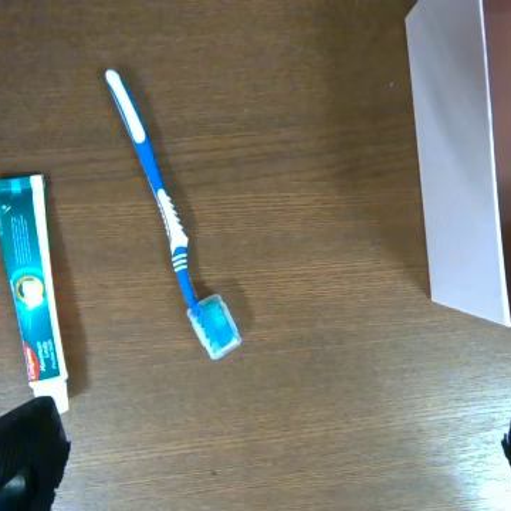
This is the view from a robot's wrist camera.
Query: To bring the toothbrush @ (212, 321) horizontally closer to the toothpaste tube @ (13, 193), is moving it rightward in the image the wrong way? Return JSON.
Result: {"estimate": "yes"}
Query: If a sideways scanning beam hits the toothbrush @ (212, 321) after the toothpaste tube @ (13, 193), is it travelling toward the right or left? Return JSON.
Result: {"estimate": "right"}
